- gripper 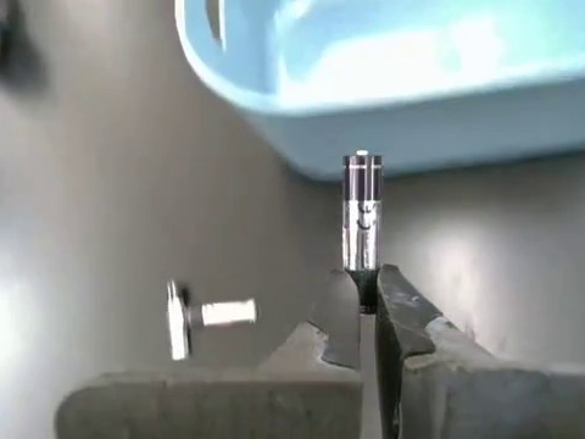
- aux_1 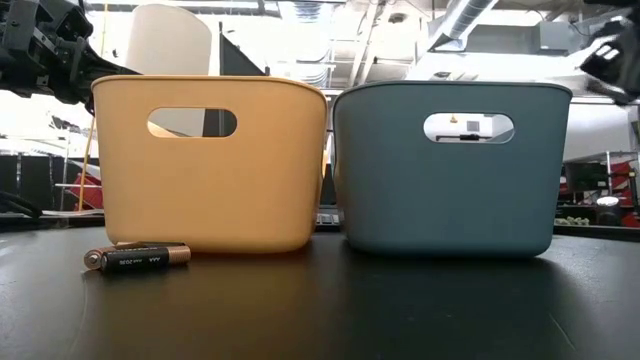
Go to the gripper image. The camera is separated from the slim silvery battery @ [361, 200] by 0.106 m.
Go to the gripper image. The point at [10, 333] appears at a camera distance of 0.278 m.
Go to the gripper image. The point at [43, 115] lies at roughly 0.328 m from the camera.
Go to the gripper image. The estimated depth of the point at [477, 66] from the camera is 0.266 m.
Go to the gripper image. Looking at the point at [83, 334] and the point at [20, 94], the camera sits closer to the point at [83, 334].
